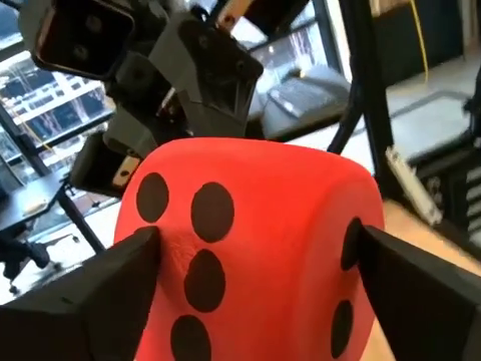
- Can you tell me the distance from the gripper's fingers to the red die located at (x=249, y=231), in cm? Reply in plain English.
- From the fingertips, the distance to the red die located at (x=249, y=231) comes to 2.3 centimetres.
